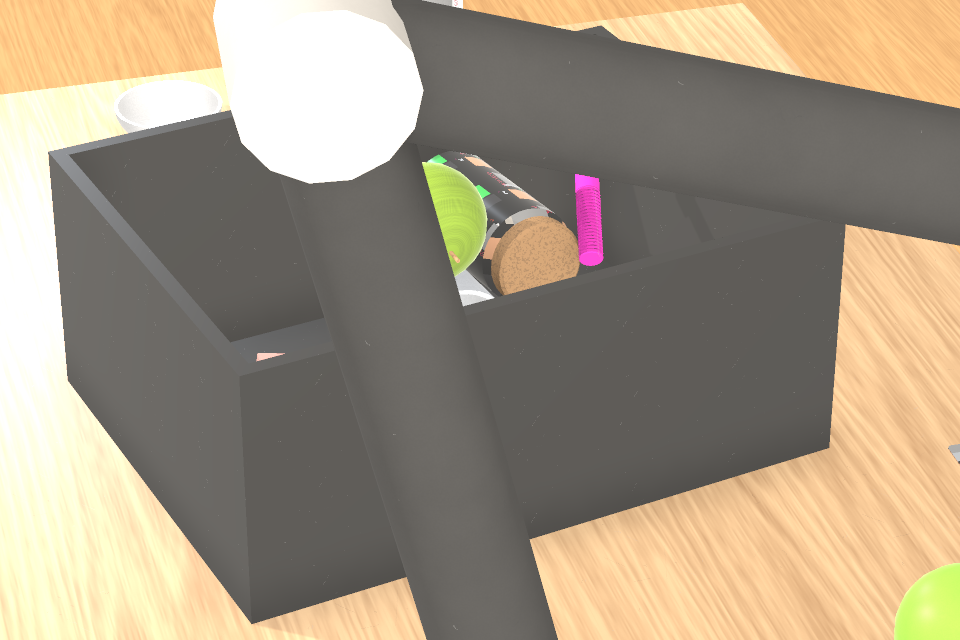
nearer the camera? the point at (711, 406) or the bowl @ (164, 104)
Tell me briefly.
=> Going with the point at (711, 406).
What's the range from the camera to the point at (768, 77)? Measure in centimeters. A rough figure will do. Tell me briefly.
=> I'd estimate 116cm.
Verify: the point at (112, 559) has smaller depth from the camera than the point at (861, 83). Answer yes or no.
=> Yes.
